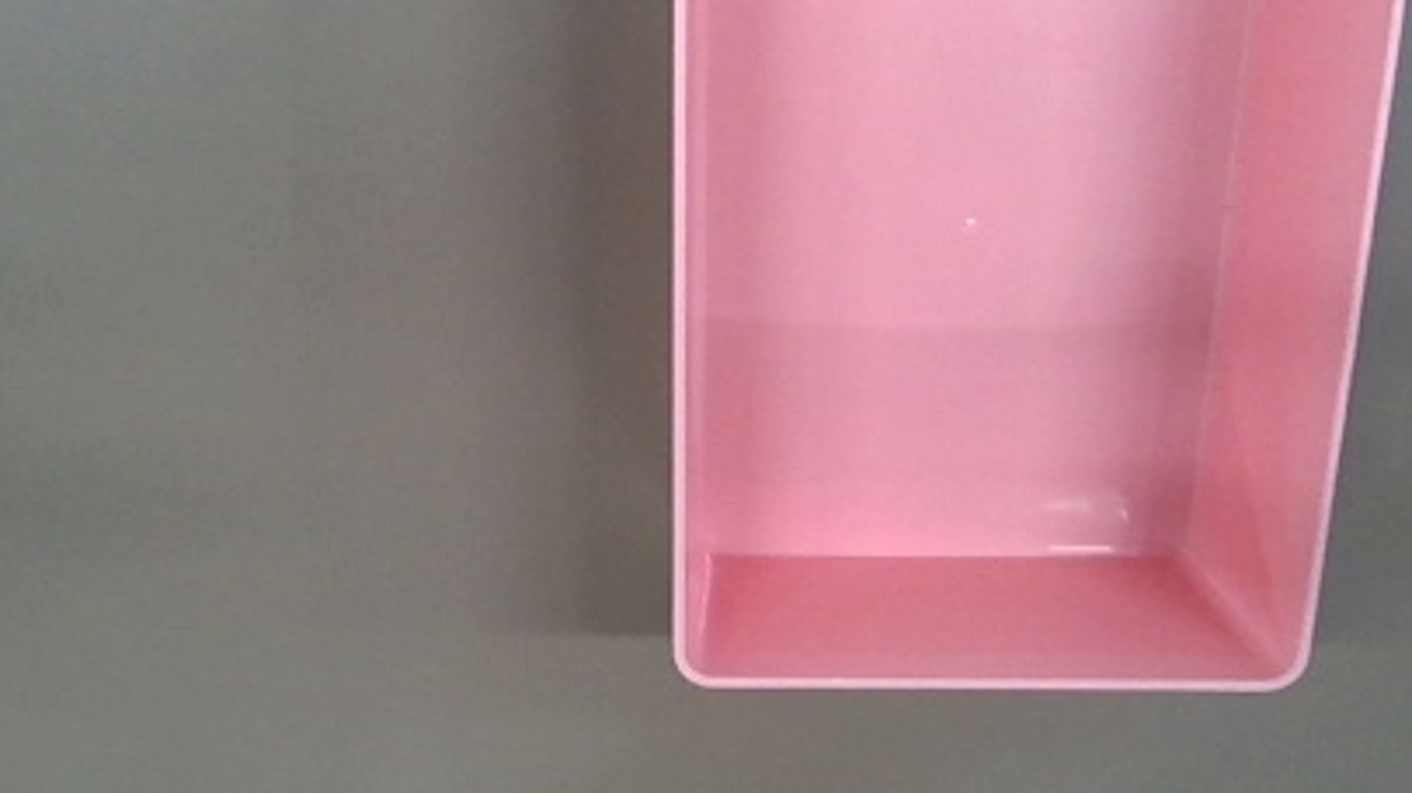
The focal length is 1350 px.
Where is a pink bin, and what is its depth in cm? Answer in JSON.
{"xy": [1020, 241], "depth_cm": 56.4}
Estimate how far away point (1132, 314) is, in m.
0.571
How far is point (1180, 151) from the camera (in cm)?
55.1
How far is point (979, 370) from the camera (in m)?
0.580
